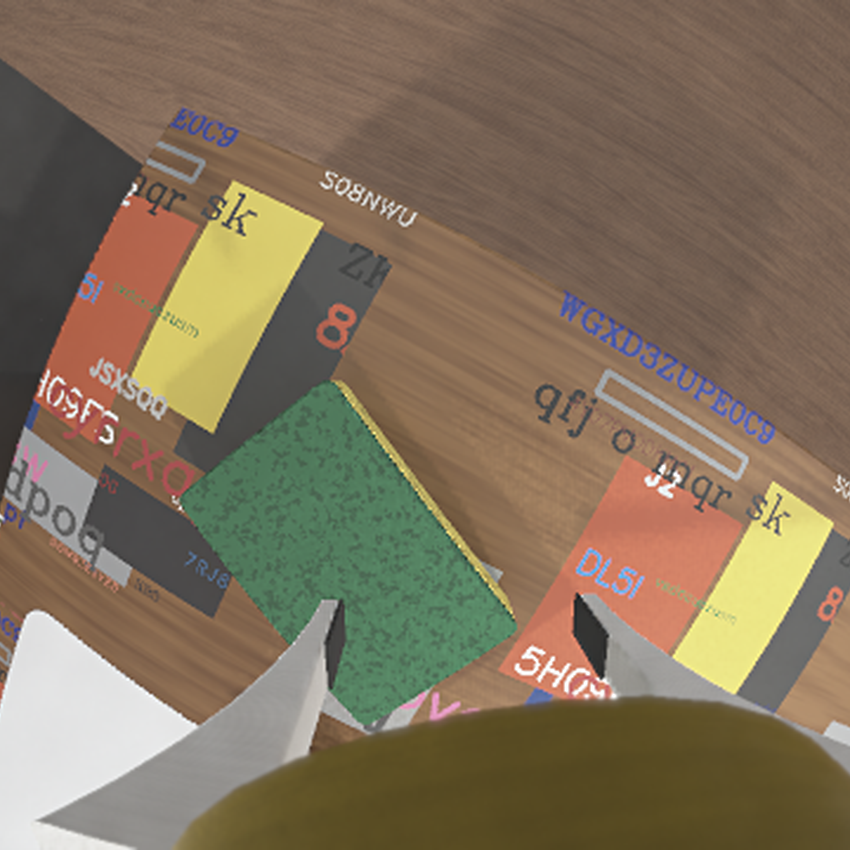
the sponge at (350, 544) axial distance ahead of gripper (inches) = 2.1
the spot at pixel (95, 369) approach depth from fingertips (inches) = 3.5
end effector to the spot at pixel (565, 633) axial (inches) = 3.1
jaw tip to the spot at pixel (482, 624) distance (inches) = 2.3
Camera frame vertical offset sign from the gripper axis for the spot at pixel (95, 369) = up
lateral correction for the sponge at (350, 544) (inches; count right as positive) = -1.4
